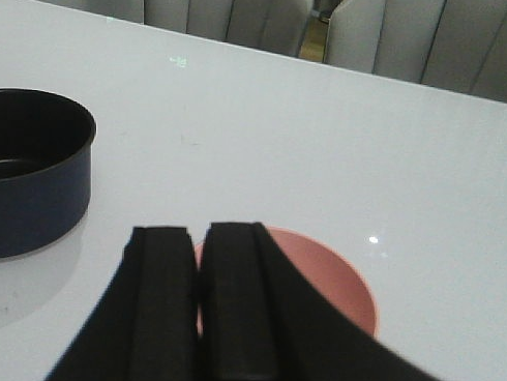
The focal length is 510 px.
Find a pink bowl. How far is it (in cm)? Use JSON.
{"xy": [330, 273], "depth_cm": 38.5}
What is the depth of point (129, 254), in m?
0.102
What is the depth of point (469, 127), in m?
0.735
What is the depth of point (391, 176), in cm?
60.3
